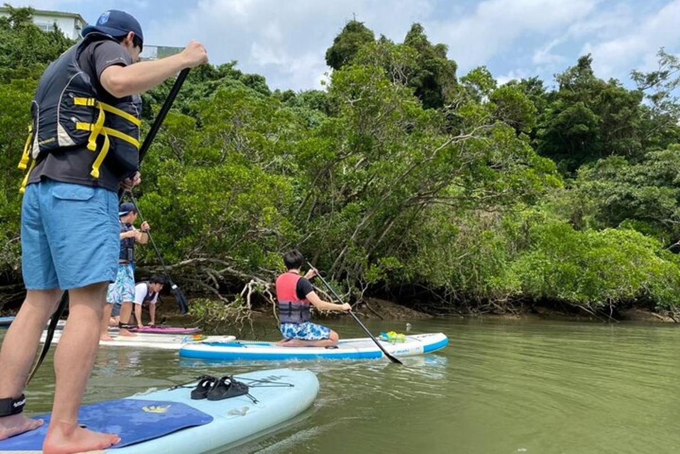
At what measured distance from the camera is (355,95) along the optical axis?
11.1 metres

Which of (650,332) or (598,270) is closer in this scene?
(650,332)

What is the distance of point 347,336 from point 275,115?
5692 millimetres

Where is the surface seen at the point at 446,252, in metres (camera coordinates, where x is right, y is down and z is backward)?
(2.73, 0.66, -13.62)

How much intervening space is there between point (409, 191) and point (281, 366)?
316 inches

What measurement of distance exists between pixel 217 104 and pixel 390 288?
677cm

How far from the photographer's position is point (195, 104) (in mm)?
12148

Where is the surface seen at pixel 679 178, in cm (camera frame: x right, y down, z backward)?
(1194, -170, -1872)

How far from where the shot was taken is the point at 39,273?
2088 mm

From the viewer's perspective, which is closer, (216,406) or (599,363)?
(216,406)

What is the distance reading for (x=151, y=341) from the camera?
5.81 metres

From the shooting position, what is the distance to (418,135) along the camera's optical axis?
1166cm

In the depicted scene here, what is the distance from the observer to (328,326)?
9609 millimetres

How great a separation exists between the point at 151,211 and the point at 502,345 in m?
5.91

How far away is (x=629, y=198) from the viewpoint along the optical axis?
18797 mm

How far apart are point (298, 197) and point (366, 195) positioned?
1604 mm

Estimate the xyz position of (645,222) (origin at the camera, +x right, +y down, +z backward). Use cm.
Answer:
(1073, -17, -1870)

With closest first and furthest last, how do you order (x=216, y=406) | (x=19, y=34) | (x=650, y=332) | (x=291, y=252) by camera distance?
(x=216, y=406)
(x=291, y=252)
(x=650, y=332)
(x=19, y=34)

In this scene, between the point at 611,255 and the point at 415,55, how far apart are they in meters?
7.16

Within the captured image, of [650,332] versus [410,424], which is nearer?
[410,424]

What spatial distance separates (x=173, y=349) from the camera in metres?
5.68

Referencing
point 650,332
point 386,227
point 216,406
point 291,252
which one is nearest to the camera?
point 216,406

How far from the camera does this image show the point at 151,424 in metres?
2.18
